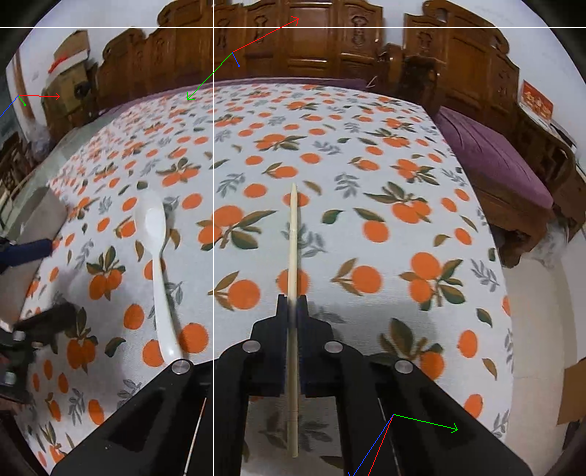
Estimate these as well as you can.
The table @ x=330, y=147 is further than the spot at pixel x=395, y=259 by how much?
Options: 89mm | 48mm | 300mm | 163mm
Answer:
89mm
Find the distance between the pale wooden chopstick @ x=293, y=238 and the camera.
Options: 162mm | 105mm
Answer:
162mm
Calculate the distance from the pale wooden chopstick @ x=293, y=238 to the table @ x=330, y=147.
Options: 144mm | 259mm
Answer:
144mm
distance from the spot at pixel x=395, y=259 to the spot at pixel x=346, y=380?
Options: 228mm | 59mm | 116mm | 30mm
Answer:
116mm
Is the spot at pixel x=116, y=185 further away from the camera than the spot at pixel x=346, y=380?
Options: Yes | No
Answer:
Yes
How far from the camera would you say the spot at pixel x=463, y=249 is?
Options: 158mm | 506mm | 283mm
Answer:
158mm
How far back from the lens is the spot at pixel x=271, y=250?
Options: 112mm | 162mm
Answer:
162mm
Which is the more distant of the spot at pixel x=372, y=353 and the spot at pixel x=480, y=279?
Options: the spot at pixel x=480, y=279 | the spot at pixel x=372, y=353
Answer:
the spot at pixel x=480, y=279
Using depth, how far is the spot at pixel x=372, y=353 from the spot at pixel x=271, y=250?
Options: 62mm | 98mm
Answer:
98mm
